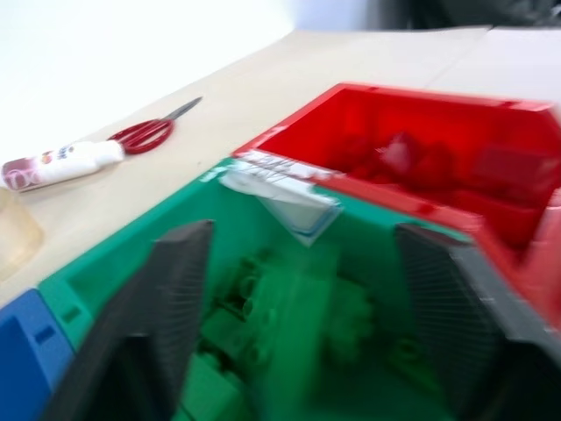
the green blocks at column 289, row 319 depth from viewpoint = 16.7 centimetres
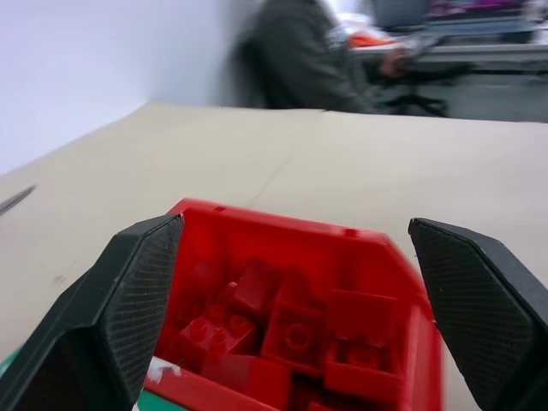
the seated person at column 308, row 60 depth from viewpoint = 90.0 centimetres
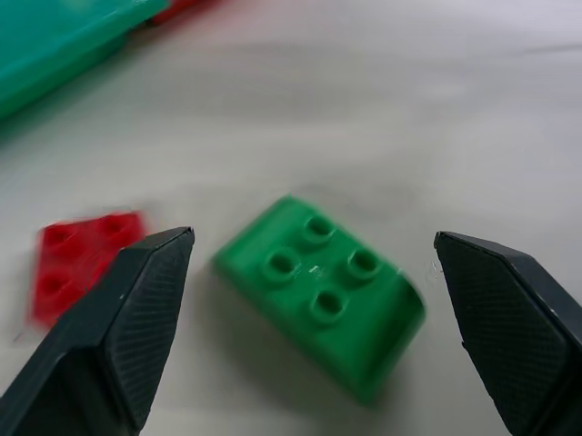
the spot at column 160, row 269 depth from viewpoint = 7.5 centimetres
